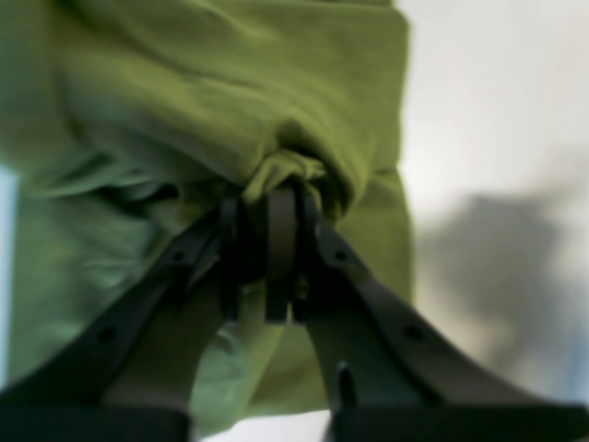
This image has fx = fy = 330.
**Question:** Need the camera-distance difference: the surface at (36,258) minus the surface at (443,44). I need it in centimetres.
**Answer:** -9.1cm

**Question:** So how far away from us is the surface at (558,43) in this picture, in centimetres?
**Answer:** 24.1cm

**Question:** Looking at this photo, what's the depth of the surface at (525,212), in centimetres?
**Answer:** 22.2cm

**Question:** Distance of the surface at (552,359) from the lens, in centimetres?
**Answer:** 22.1cm

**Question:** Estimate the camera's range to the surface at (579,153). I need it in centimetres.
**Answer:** 23.8cm

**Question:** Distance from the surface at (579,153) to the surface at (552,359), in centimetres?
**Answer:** 13.6cm

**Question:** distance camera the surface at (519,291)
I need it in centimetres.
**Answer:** 21.6cm

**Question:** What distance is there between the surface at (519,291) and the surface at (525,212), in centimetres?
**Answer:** 5.0cm

